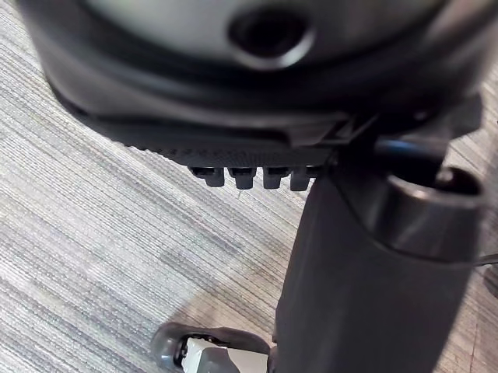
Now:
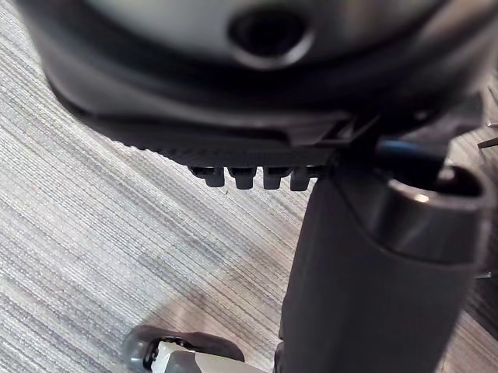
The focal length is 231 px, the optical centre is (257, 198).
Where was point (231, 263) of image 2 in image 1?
[251, 257]
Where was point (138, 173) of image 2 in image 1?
[154, 171]
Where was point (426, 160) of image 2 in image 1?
on the gripper
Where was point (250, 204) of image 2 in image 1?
[266, 197]
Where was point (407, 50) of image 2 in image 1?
on the gripper
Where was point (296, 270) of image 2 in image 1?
on the gripper
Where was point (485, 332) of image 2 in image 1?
out of view
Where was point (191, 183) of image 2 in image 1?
hidden
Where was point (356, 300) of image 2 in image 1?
on the gripper
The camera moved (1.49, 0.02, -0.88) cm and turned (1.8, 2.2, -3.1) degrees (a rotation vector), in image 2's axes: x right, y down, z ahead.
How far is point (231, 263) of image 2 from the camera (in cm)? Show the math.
Match in image 1: (251, 257)
Lens distortion: small
Without the rotation = (251, 257) rotated by (-1.8, -2.2, 3.1) degrees = (239, 264)
Disparity in x = 239 − 231 = 8 px, too small to triangulate
Depth by eye ≈ 39.9 cm
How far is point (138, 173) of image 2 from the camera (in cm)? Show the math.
Match in image 1: (154, 171)
Lens distortion: small
Without the rotation = (154, 171) rotated by (-1.8, -2.2, 3.1) degrees = (145, 172)
Disparity in x = 145 − 138 = 7 px, too small to triangulate
Depth by eye ≈ 39.8 cm
